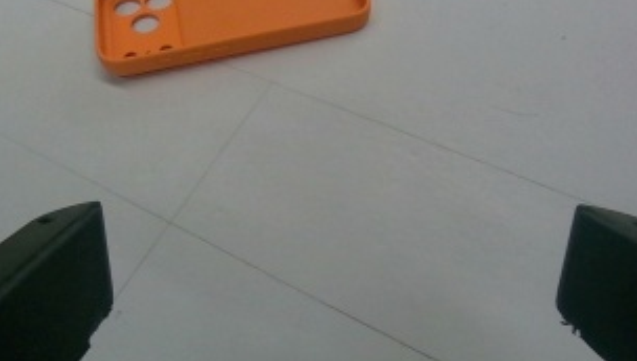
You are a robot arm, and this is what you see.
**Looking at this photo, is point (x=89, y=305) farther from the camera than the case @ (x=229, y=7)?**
Nope

